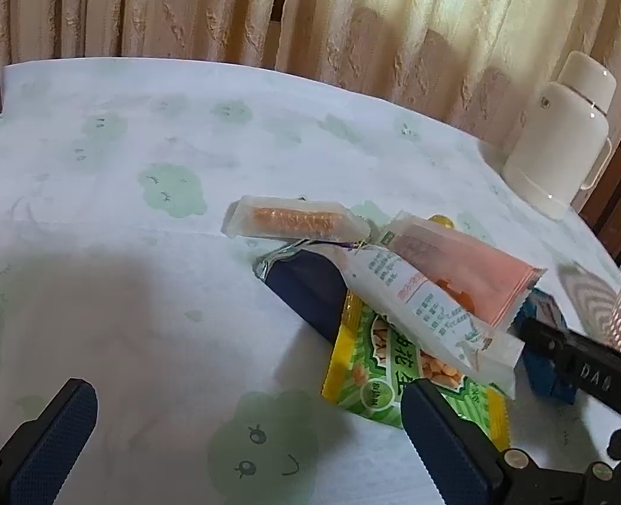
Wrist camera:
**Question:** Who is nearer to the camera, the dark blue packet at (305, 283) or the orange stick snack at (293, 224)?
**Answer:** dark blue packet

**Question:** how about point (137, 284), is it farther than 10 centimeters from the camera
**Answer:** Yep

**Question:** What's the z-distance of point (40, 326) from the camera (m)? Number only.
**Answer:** 0.14

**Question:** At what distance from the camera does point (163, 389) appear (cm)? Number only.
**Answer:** 14

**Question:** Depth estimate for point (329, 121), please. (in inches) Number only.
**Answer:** 17

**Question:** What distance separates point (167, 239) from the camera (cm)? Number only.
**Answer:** 21

